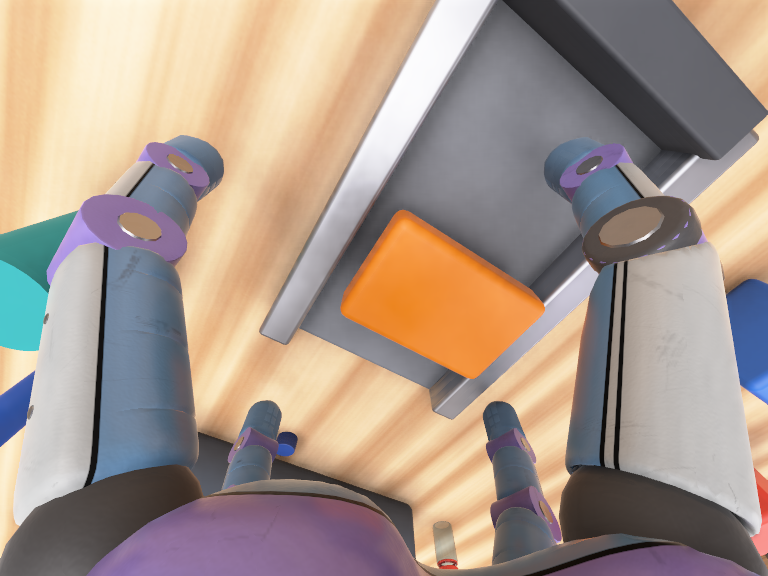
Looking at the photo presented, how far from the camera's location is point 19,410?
152 mm

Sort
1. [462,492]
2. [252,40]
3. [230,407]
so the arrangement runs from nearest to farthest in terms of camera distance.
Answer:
[252,40], [230,407], [462,492]

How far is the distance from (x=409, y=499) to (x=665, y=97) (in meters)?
0.370

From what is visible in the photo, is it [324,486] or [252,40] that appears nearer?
[324,486]

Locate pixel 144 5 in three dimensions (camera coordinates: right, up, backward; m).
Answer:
(-0.104, 0.123, -0.136)

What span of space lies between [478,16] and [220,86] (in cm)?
11.9

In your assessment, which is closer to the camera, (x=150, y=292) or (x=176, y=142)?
(x=150, y=292)

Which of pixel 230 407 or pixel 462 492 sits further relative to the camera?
pixel 462 492

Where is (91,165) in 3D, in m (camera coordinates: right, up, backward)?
(-0.157, 0.066, -0.167)

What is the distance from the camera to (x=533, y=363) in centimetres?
23.6

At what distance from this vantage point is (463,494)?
323mm

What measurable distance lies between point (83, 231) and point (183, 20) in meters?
0.132

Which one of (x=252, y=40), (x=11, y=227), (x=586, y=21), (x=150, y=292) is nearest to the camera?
(x=150, y=292)

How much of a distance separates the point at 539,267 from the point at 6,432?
0.286 metres

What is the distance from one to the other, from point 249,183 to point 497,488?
20.6cm

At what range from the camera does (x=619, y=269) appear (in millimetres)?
68

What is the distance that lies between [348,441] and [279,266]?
177 millimetres

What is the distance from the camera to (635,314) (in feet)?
0.194

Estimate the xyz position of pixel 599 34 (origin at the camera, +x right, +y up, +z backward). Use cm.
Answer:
(7.8, 9.1, -11.2)

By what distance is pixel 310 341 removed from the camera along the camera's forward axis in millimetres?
225

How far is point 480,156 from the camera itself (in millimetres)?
158

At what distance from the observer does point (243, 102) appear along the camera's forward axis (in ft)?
0.503

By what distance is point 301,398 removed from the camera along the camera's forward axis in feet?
0.833
